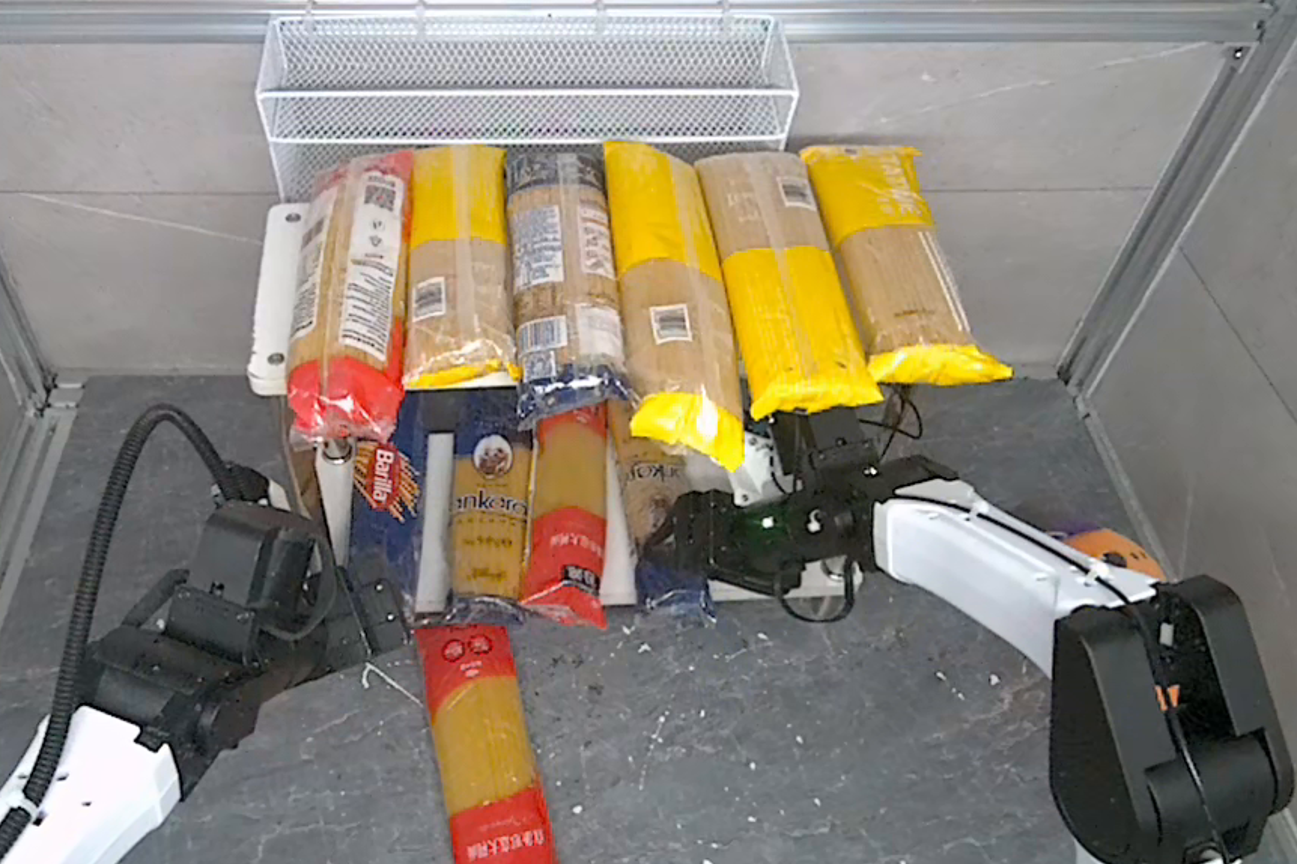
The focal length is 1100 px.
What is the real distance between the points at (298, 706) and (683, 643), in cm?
35.4
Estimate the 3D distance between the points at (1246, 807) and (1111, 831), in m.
0.064
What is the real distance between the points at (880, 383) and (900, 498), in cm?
8.0
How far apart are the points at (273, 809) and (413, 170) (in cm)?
53.6
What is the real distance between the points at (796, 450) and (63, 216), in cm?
76.8
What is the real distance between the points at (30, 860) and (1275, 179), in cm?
110.5
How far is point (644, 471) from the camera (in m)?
1.026
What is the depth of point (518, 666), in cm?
99.4
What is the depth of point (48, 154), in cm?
105.2
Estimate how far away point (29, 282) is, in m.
1.167
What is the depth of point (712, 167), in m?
0.866
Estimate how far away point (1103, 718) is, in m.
0.521
